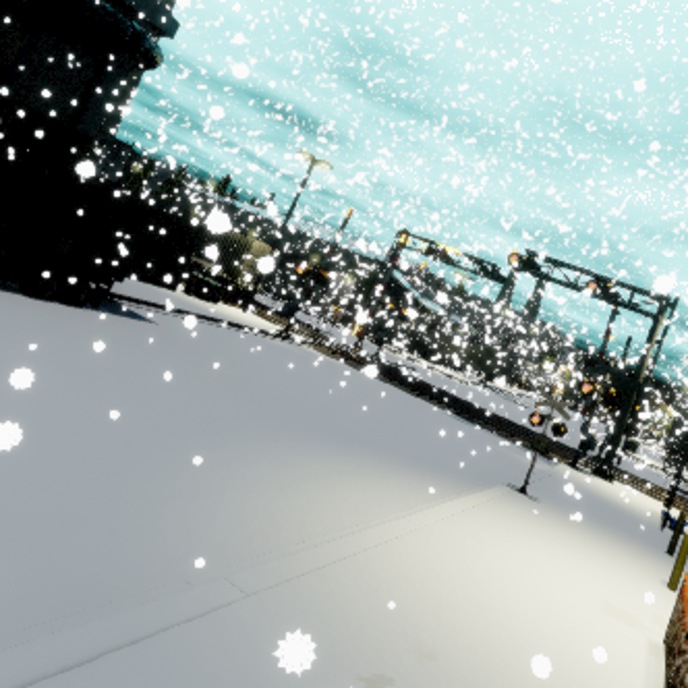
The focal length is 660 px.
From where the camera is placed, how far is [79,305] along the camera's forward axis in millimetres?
21214

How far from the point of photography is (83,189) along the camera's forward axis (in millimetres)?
19643

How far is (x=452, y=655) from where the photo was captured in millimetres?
7643

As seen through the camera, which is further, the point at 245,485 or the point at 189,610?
the point at 245,485

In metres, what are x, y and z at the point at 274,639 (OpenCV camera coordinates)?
(-0.53, 2.55, 6.69)

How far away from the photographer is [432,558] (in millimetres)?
10449

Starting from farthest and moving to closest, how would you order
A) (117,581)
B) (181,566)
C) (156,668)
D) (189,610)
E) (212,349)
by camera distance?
(212,349) → (181,566) → (117,581) → (189,610) → (156,668)

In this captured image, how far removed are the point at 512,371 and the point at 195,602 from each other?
7054 centimetres

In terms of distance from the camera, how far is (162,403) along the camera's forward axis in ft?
47.1

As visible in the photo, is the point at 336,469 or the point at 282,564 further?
the point at 336,469

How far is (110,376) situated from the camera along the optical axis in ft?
48.8

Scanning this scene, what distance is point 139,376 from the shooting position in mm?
15848

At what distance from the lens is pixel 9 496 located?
321 inches

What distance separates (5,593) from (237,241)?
36.7m

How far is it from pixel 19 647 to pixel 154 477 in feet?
16.3

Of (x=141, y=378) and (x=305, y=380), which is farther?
(x=305, y=380)

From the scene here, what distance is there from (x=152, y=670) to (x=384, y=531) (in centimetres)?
546

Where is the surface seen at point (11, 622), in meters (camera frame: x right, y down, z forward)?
(-2.48, 2.06, 6.12)

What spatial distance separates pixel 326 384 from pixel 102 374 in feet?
40.4

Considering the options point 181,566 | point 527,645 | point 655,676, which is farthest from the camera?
point 655,676

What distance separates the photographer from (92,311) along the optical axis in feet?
70.6

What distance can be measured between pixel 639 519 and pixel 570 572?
37.7ft

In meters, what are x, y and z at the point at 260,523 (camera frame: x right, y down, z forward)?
(-1.05, 2.36, 10.08)
